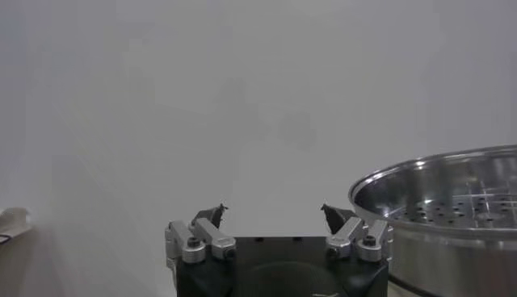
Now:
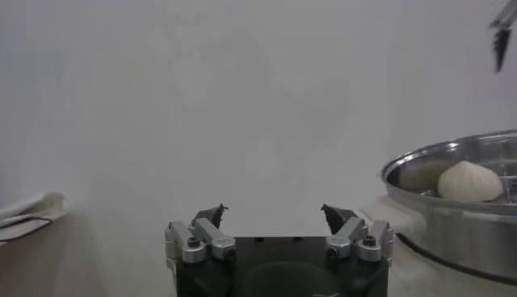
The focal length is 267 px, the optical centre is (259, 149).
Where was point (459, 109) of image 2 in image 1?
[431, 126]
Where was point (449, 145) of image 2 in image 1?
[416, 164]
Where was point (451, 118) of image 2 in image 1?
[424, 134]
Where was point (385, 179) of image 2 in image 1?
[353, 199]
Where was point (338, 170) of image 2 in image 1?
[315, 185]
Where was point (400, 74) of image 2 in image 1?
[374, 91]
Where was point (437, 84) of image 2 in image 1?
[410, 101]
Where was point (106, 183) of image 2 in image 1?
[74, 197]
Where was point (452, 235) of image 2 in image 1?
[415, 258]
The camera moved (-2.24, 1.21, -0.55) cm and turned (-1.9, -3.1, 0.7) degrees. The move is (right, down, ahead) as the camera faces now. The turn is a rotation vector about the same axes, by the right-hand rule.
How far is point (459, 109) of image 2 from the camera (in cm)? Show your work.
Match in image 1: (431, 126)
Lens distortion: small
With the camera's turn undone = (431, 126) rotated by (1.9, 3.1, -0.7) degrees = (453, 114)
Parallax in x = 453 − 459 = -6 px, too small to triangulate
Estimated depth ≈ 64.3 cm
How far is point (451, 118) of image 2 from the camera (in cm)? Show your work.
Match in image 1: (424, 134)
Lens distortion: small
With the camera's turn undone = (424, 134) rotated by (1.9, 3.1, -0.7) degrees = (445, 122)
Parallax in x = 445 − 451 = -6 px, too small to triangulate
Estimated depth ≈ 64.7 cm
